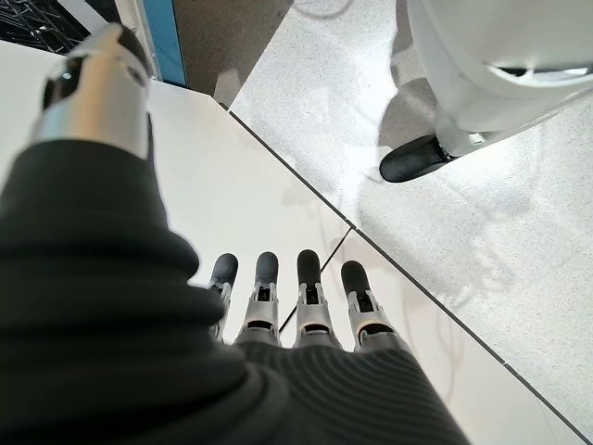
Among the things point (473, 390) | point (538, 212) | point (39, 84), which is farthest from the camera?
point (538, 212)

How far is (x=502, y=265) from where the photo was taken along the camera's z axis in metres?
0.52

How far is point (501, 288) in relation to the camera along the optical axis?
1.735 ft

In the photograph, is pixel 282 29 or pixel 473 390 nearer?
pixel 473 390

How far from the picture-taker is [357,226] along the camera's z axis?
590 millimetres

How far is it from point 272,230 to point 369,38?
0.43 m

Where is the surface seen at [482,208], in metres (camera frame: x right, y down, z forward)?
(0.356, 0.003, 0.514)

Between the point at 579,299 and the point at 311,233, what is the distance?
0.48 m

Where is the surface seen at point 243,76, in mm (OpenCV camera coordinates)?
(-73, -282, 634)

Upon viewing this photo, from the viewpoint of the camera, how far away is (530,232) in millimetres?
497

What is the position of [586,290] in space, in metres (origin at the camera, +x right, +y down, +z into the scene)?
(0.505, 0.138, 0.486)

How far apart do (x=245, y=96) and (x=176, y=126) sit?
29.9 centimetres

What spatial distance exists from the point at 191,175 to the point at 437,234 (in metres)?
0.46

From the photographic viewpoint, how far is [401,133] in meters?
0.54

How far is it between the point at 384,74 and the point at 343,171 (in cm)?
18.5

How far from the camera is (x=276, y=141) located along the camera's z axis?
62.2 cm

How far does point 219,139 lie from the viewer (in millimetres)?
436

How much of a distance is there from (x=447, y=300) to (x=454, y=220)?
15.6 centimetres

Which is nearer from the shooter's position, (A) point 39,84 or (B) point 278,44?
(A) point 39,84

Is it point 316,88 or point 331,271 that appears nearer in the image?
point 331,271

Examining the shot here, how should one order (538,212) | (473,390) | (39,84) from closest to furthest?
1. (39,84)
2. (473,390)
3. (538,212)

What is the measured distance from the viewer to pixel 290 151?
61.4 cm

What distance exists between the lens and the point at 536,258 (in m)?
0.50
